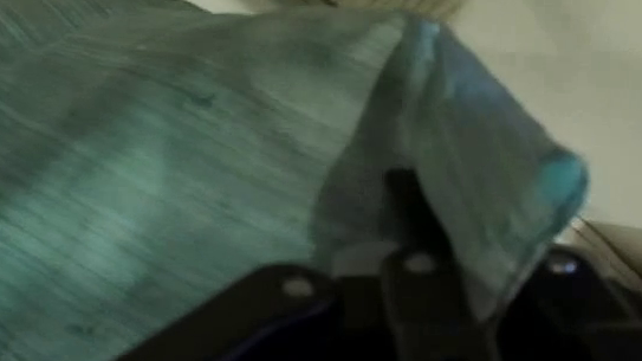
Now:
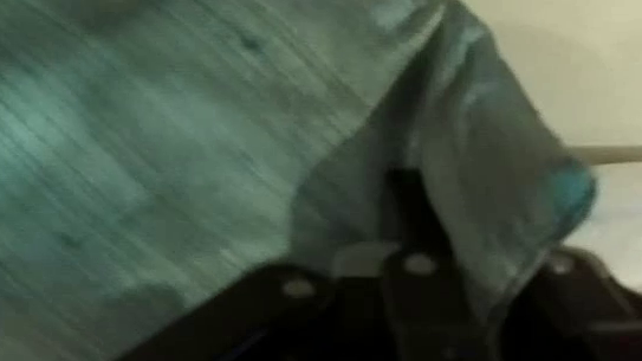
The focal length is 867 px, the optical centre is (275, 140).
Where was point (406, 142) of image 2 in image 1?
moved
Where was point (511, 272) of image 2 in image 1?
on the gripper
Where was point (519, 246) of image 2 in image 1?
on the gripper
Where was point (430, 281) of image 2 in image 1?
on the gripper
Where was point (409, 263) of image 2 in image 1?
on the gripper
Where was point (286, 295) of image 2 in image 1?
on the gripper
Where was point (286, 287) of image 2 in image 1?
on the gripper
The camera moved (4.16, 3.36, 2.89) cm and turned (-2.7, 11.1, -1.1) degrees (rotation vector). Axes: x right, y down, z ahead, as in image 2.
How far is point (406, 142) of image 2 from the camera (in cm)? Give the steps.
Same point in image 1: it moved, so can't triangulate
Depth ≈ 16.1 cm
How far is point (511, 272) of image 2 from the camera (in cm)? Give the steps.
Same point in image 1: it moves with the camera, so can't triangulate
Depth ≈ 12.6 cm
